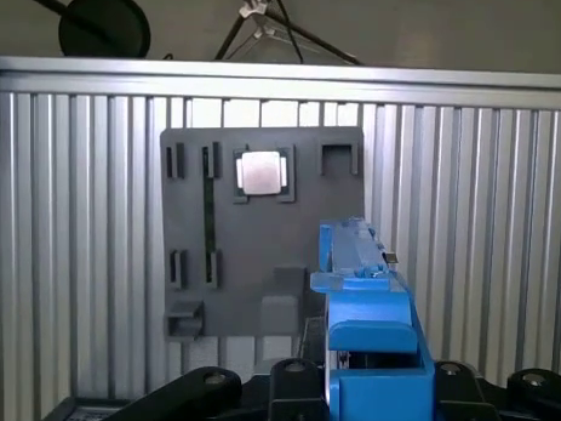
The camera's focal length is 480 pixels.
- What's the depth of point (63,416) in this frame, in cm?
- 50.0 cm
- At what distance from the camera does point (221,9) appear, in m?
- 1.289 m
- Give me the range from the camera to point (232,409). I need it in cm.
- 11.0 cm
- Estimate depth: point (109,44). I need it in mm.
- 1293 mm
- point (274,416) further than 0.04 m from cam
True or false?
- True
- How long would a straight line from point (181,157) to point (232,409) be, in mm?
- 394 mm
